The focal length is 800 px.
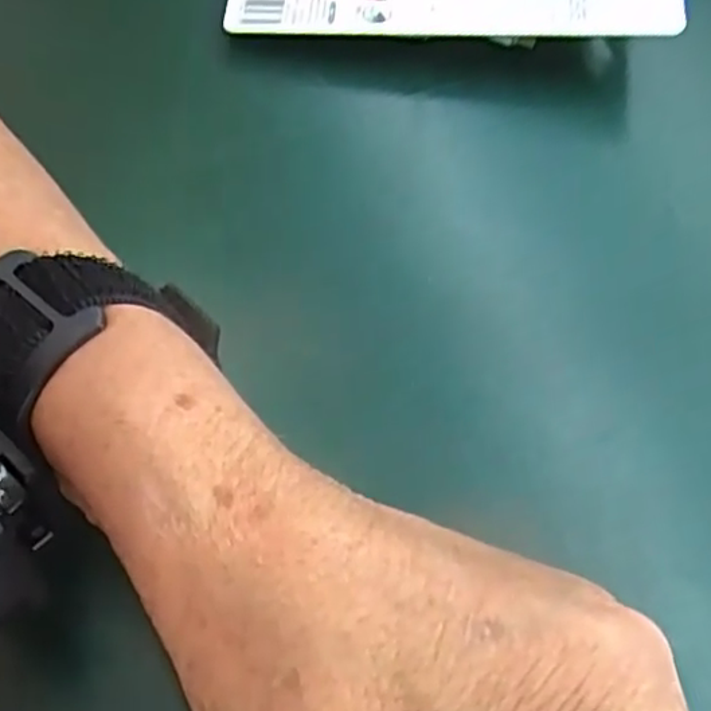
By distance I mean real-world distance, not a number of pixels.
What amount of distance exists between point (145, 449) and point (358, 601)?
52 millimetres

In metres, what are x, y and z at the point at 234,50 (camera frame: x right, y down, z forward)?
(-0.052, -0.127, 0.343)

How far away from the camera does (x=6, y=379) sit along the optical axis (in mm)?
174

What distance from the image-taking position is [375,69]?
13.10 inches

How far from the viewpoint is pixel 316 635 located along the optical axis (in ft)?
0.47

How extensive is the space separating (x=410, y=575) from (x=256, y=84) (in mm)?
246

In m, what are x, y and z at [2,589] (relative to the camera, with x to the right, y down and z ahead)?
(-0.083, 0.055, 0.179)

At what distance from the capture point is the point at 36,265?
0.19 m

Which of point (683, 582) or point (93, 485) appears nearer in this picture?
point (93, 485)

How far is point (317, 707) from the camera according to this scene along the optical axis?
140mm

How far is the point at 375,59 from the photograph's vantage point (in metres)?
0.33

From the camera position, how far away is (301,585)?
0.486 ft

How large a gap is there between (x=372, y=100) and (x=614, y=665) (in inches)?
9.83

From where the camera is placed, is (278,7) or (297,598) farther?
(278,7)

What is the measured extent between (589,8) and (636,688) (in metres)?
0.26

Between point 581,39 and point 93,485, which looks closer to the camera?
point 93,485

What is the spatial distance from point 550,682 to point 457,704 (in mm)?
18

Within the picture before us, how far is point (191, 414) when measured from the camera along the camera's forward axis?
0.17 m

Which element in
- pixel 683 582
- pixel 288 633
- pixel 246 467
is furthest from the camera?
pixel 683 582

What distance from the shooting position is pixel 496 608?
15.2 cm

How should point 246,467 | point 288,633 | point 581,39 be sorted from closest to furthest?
point 288,633 → point 246,467 → point 581,39

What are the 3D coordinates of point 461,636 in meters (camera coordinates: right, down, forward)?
(0.020, 0.053, 0.149)

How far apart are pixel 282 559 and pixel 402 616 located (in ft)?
0.08
